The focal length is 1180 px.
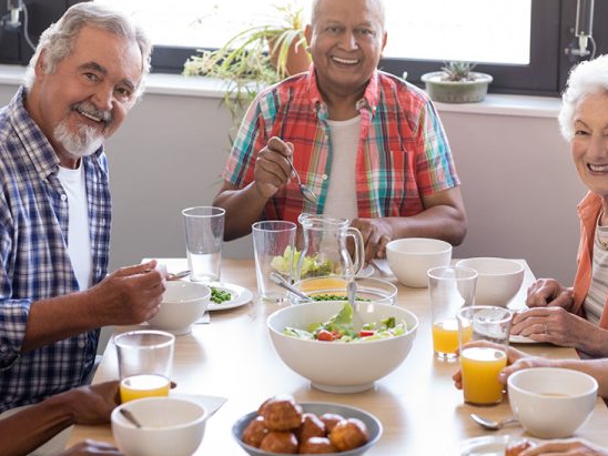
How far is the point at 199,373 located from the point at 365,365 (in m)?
0.33

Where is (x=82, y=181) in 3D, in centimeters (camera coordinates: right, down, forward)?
(-49, -10, 265)

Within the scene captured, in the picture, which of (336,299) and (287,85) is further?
(287,85)

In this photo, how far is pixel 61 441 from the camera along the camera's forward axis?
2.32 meters

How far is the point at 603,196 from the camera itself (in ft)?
8.31

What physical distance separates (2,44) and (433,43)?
150 centimetres

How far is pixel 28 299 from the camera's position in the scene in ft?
7.82

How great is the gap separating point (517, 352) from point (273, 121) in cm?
138

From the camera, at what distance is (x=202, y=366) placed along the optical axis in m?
2.13

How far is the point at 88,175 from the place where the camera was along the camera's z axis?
2661 mm

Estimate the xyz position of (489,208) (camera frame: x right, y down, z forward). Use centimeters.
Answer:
(57, -6, 363)

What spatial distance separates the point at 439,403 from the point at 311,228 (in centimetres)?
61

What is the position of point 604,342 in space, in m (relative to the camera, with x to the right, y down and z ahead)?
(0.57, 0.22, 2.23)

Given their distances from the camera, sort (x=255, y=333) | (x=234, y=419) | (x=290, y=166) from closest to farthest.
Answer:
(x=234, y=419) < (x=255, y=333) < (x=290, y=166)

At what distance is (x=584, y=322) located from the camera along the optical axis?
7.33ft

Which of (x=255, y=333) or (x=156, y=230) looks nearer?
(x=255, y=333)

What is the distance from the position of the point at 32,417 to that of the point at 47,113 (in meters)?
0.78

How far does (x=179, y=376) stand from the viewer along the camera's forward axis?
208 cm

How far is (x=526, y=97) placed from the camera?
12.3 feet

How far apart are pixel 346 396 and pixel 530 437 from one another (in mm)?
329

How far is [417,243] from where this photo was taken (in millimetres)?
2697

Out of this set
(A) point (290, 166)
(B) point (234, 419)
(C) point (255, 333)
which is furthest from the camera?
(A) point (290, 166)

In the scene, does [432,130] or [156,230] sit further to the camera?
[156,230]
